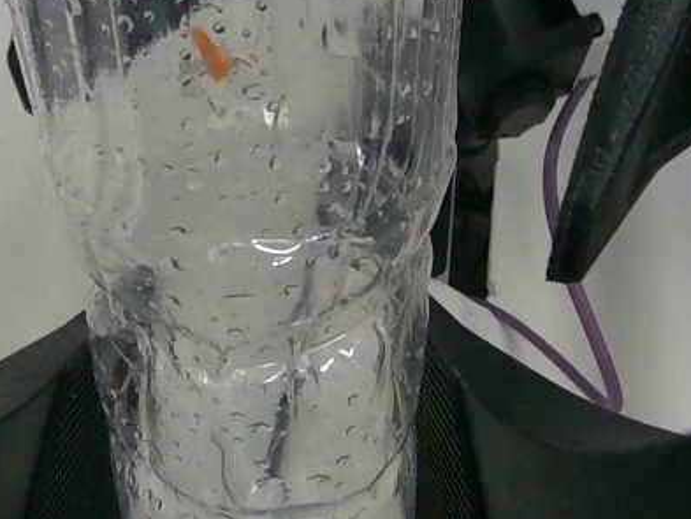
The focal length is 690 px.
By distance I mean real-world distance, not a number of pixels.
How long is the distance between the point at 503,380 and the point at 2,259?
11.22 inches

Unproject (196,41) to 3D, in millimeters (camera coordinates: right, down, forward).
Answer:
(-16, -23, 70)

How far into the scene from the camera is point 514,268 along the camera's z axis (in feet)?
1.591

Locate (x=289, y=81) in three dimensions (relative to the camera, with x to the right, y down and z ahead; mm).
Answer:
(-6, -19, 74)

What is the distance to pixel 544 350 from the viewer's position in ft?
1.537

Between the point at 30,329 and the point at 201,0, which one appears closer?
the point at 201,0

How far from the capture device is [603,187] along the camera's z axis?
0.281ft

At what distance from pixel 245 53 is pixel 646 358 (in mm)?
520

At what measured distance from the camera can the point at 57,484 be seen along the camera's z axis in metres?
0.090

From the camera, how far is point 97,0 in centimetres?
6.9

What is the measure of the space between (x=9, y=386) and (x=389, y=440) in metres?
0.053

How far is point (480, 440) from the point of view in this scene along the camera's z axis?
0.226 ft

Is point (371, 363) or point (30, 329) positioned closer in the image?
point (371, 363)

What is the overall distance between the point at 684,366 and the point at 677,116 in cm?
49.8

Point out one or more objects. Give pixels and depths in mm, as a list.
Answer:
- bottle (257,219): 80 mm

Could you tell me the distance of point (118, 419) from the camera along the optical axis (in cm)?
10.1

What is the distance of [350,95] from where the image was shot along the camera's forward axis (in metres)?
0.078

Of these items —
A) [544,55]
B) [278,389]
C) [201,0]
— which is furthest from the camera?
[544,55]
